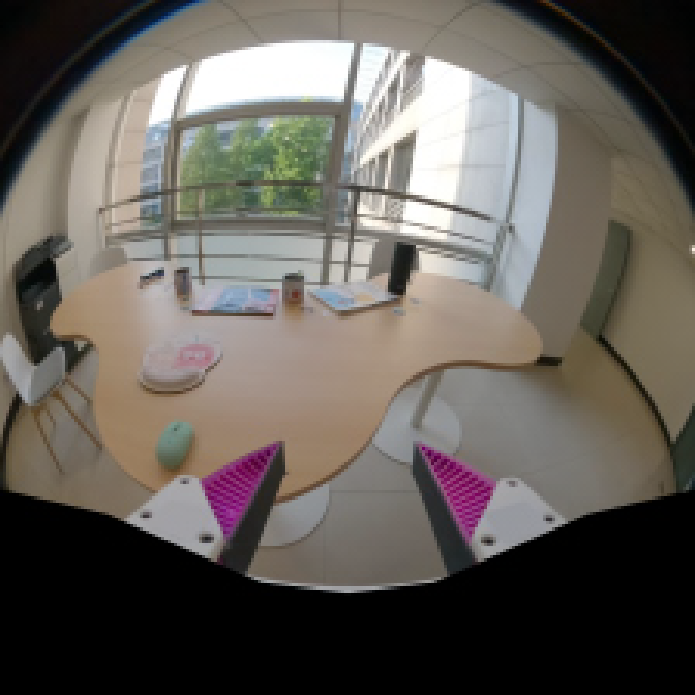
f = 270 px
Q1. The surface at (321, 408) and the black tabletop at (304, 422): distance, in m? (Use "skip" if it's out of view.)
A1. skip

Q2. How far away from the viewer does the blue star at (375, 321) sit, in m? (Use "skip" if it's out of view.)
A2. skip

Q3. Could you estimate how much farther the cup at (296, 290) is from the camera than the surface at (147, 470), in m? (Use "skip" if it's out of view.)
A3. 0.53

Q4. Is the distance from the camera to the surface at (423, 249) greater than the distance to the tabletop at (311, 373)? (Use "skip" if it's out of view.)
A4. yes

